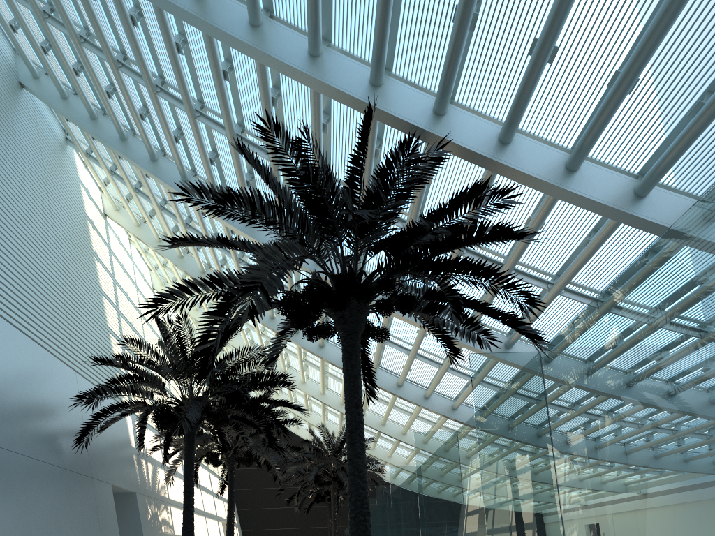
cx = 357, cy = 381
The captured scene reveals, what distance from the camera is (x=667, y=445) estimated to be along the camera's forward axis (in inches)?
108

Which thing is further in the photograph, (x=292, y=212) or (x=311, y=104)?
(x=311, y=104)

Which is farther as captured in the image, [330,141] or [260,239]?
[260,239]

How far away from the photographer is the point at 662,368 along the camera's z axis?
9.06 feet

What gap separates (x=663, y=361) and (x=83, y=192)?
1974 cm

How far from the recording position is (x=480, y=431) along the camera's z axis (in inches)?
162

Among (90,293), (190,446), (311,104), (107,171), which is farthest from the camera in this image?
(107,171)

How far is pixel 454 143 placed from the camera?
26.6 feet

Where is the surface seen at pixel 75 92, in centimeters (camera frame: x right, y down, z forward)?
(-707, -725, 1528)

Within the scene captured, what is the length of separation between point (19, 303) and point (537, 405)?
11.1 m

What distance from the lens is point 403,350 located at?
17054 millimetres

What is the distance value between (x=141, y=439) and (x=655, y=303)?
10.1 metres

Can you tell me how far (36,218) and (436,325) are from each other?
10242 mm

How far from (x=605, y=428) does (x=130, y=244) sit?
946 inches

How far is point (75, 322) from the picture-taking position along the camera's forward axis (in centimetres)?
1495

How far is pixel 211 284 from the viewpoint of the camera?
26.2ft

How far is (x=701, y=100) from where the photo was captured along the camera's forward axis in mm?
6622

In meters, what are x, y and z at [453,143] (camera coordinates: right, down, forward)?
(1.28, -3.17, 8.11)

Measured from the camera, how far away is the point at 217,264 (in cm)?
1879

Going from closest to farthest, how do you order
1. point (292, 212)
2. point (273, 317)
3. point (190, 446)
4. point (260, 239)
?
point (292, 212), point (190, 446), point (260, 239), point (273, 317)

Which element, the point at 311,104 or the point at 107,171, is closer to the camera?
the point at 311,104

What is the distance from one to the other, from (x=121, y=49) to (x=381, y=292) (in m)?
8.55

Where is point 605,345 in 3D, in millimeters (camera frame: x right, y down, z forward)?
(1345, -196, 3308)
